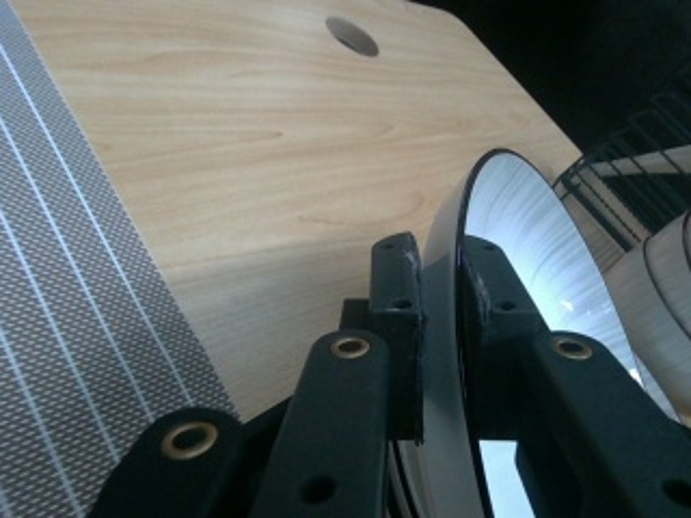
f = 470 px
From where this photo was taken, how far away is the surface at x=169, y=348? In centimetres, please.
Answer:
17 centimetres
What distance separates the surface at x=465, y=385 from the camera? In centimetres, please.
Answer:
8 centimetres
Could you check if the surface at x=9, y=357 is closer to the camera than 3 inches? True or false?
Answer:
false
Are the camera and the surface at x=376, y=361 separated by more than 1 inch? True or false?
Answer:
true
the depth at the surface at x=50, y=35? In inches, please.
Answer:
9 inches
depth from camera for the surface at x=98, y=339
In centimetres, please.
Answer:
16 centimetres
